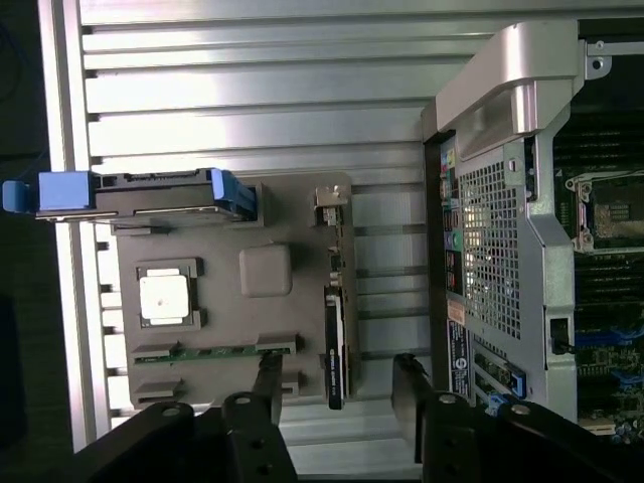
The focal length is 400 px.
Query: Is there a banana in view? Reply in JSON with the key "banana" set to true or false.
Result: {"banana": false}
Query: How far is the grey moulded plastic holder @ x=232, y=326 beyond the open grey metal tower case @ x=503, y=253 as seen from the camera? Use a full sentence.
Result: The distance from the camera to the grey moulded plastic holder @ x=232, y=326 exceeds that to the open grey metal tower case @ x=503, y=253 by 11.6 cm.
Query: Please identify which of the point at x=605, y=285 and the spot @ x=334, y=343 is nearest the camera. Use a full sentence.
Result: In this photo, of the point at x=605, y=285 and the spot @ x=334, y=343, the one closer to the camera is the spot @ x=334, y=343.
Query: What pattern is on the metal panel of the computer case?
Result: a grid of small holes
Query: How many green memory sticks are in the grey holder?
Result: just one
